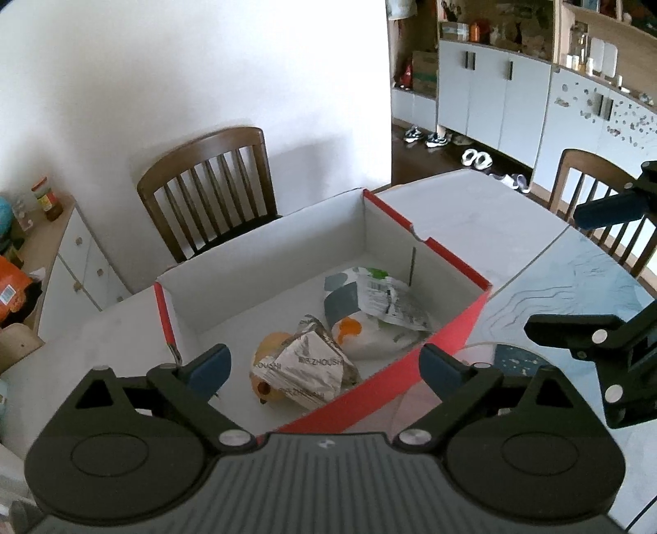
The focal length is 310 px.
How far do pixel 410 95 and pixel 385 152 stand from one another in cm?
165.2

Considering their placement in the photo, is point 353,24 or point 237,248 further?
point 353,24

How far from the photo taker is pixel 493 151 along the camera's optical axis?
2148 mm

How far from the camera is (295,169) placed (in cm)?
116.8

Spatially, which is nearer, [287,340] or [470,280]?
[470,280]

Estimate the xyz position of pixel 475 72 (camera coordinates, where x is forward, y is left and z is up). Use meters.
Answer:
(1.742, -1.116, 1.508)

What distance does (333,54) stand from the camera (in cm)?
92.1

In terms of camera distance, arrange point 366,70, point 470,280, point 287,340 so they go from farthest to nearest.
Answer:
1. point 366,70
2. point 287,340
3. point 470,280

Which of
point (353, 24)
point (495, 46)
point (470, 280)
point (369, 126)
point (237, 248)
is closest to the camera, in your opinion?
point (470, 280)

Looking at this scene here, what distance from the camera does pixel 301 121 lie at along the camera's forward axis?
1.050 metres

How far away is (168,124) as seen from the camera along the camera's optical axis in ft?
2.656

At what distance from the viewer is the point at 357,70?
1006 mm

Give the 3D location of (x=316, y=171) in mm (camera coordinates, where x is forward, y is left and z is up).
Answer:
(1224, 40, 426)

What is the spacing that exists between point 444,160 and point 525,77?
1.006m

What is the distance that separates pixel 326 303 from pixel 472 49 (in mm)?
2382

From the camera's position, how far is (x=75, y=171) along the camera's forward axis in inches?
27.79

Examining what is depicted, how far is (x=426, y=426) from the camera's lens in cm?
6.2

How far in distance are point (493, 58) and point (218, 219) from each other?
2115 mm

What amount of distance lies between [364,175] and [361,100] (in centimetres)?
36.4

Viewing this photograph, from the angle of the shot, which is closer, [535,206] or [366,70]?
[535,206]

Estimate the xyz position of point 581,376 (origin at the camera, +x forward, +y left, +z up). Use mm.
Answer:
(270, -320, -129)

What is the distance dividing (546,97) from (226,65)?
1.900 meters

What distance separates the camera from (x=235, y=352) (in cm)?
35.6
